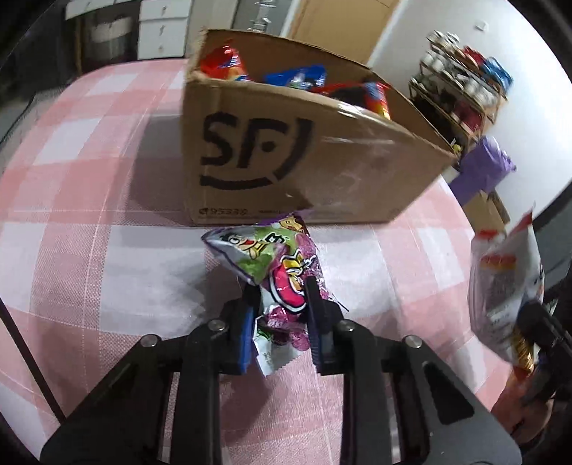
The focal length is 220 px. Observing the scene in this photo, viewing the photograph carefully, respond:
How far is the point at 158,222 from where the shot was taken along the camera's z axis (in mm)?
175

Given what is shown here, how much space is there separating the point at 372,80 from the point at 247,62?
0.18 metres

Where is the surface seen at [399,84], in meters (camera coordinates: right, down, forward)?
(1.461, -1.885, 2.156)

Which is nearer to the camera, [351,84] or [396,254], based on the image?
[351,84]

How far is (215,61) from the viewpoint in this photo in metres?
0.16

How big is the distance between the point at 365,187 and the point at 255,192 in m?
0.09

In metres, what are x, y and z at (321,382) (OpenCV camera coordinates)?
(0.028, 0.119, 0.149)

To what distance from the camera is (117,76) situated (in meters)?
0.28

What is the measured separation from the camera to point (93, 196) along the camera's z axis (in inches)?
6.34

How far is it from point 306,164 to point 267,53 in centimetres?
19.0

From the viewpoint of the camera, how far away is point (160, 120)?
0.24 metres

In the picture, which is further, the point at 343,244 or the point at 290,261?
the point at 343,244

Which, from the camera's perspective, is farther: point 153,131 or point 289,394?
point 153,131

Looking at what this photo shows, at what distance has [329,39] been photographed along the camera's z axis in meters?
2.17

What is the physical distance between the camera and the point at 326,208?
7.77 inches

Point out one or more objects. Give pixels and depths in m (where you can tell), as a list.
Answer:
- purple bag [481,171]
- open cardboard box [288,171]: 0.146 m

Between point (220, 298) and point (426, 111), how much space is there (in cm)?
245.2

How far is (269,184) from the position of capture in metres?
0.15
